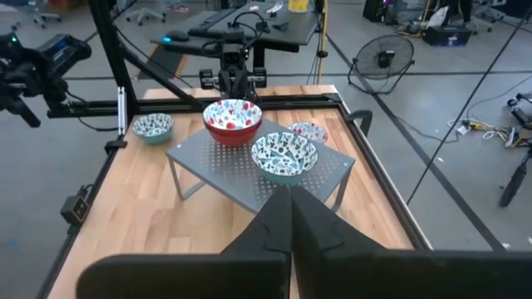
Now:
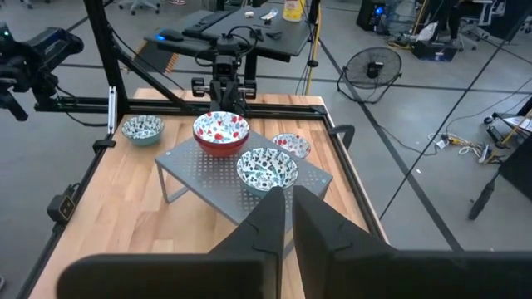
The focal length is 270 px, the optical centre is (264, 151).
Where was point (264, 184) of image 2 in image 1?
[282, 171]
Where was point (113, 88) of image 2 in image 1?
[122, 89]
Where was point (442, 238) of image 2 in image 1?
[472, 227]
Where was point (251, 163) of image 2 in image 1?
[266, 149]
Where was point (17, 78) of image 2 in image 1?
[26, 83]
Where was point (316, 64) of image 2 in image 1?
[325, 54]
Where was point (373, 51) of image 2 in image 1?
[383, 40]
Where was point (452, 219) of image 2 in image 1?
[482, 207]
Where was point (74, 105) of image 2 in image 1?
[85, 110]
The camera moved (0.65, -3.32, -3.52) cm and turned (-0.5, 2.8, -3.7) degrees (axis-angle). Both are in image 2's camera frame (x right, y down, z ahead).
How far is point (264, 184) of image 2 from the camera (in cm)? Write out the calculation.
Same point in image 1: (282, 171)
Lens distortion: small
Corrected for the turn = (282, 171) rotated by (0.5, -2.8, 3.7) degrees = (268, 169)
Shift in y = 169 - 184 = -15 px
Pixels from centre = 169 - 151 = 18 px
Depth = (focal length · move down - pixels from centre · move ahead) / shift = (270 · (-3.32) - 18 · (-3.52)) / (-15) = (-896.4 - (-63.36)) / (-15) = -833.04 / (-15) = 55.5 cm
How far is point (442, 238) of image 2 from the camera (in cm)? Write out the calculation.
Same point in image 1: (472, 227)
Lens distortion: small
Corrected for the turn = (472, 227) rotated by (0.5, -2.8, 3.7) degrees = (446, 234)
Shift in x = 446 - 442 = 4 px, too small to triangulate
Depth by eye ≈ 168.2 cm
